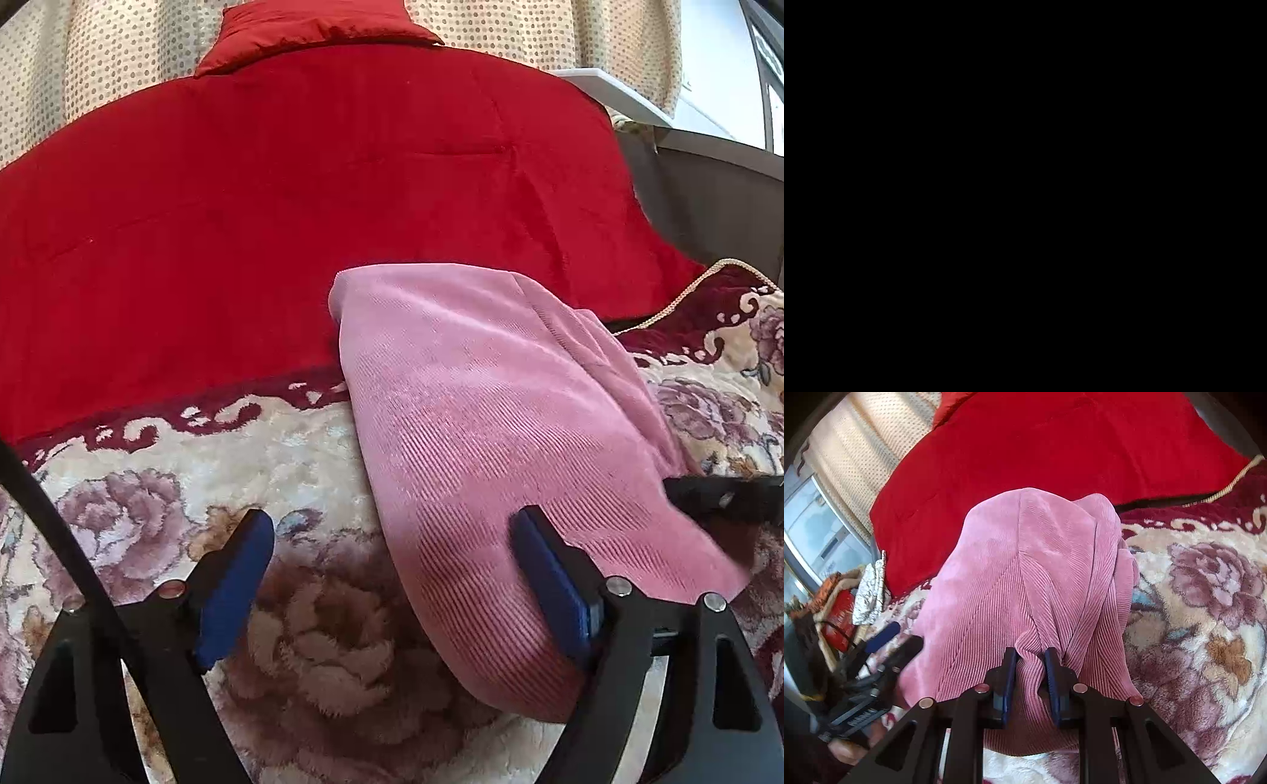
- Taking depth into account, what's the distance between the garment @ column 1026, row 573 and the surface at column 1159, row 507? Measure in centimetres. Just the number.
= 28.9
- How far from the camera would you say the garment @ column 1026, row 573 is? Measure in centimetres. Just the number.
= 13.3
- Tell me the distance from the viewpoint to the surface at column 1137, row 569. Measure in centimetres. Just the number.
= 15.9
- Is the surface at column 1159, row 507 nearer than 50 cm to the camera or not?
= yes
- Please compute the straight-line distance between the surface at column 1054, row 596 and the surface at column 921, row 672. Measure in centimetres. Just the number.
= 11.4
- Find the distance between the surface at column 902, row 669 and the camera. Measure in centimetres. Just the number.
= 12.2
